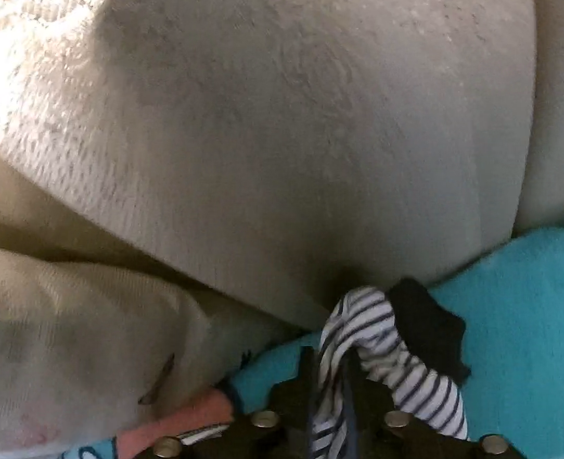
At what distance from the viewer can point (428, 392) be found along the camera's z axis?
0.097m

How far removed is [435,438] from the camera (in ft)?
0.194

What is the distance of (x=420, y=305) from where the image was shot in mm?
134

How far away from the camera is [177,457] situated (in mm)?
59

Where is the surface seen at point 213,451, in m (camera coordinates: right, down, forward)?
(-0.019, 0.054, 0.064)

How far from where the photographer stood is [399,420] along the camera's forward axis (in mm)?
68

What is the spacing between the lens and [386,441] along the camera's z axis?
2.56 inches

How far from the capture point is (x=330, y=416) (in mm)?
111

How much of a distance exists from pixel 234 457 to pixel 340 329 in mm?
72

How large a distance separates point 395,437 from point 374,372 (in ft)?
0.146

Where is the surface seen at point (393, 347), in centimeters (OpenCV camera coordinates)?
(4.4, 4.7, 11.6)

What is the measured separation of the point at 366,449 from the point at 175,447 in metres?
0.048

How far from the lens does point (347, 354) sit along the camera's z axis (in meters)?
0.111

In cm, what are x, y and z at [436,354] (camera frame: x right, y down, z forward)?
(6.7, 5.4, 12.0)

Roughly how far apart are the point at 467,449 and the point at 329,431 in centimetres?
6.4

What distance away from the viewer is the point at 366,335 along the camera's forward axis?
118 millimetres
